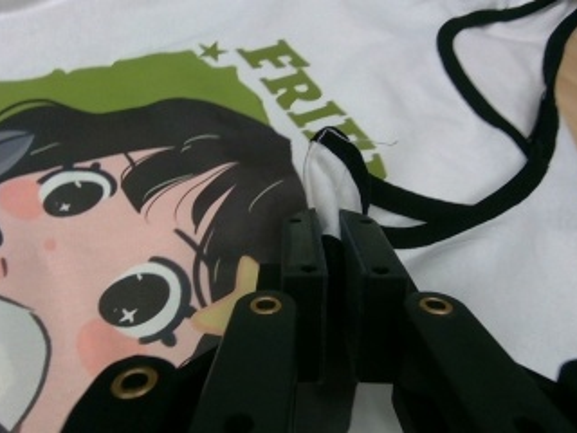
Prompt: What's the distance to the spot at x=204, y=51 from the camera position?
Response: approx. 7.2 inches

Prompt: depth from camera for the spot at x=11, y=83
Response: approx. 6.1 inches

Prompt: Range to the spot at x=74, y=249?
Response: approx. 4.8 inches

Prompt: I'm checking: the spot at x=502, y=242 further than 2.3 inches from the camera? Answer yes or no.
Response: yes

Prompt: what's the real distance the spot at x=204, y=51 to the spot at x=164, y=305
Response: approx. 4.9 inches

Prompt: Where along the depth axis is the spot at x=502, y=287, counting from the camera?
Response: approx. 5.2 inches

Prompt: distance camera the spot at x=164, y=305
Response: approx. 4.6 inches

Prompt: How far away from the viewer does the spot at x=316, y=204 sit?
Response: approx. 5.1 inches

